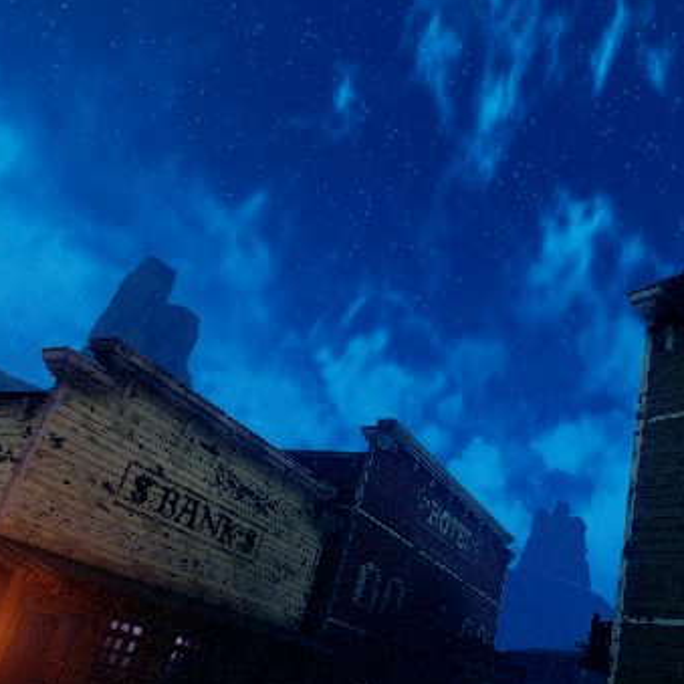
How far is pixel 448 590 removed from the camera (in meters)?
28.7

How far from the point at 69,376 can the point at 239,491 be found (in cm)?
568

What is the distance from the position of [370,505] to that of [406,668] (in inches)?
305

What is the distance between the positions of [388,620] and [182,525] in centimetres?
1031

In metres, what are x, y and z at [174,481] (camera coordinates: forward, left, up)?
(16.84, 4.10, -3.59)

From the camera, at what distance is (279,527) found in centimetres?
1971

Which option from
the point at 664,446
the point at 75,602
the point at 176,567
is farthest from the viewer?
the point at 176,567

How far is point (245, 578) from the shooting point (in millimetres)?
18392

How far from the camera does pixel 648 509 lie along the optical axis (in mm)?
10942

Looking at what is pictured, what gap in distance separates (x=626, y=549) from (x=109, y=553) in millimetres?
11351

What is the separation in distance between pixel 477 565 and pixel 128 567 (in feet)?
68.4

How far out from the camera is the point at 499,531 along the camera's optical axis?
3362cm

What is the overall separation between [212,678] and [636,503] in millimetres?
12405

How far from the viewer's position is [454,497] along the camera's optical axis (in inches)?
1175

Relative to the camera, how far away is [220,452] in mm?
18156

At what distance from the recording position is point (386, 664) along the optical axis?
24.1 metres

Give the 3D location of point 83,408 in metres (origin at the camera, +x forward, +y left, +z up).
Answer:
(15.20, 5.46, -1.59)

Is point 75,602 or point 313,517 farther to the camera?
point 313,517

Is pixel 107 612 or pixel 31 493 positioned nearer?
pixel 31 493

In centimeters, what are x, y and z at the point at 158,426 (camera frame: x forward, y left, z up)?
(1667, 436, -219)

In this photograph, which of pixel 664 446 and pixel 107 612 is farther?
pixel 107 612

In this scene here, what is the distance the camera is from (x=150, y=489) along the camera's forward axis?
16264mm

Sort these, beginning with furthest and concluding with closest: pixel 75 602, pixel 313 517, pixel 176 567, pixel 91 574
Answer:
pixel 313 517
pixel 176 567
pixel 75 602
pixel 91 574
